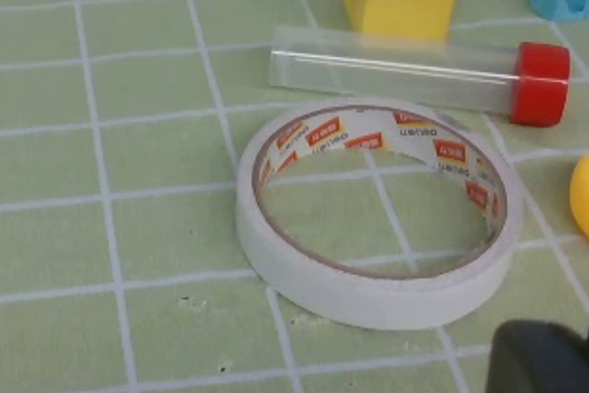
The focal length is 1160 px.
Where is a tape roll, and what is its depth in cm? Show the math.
Position in the image: (347, 296)
Edges: (237, 214), (523, 214)
Size in pixels = 523 − 237 = 286 px
Actual size ≈ 9.2 cm
Distance from the camera = focal length × actual size / size in pixels = 1160 × 9.2 / 286 = 37.3 cm
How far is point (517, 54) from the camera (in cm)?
44.3
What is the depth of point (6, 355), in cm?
35.6
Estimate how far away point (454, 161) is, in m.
0.41
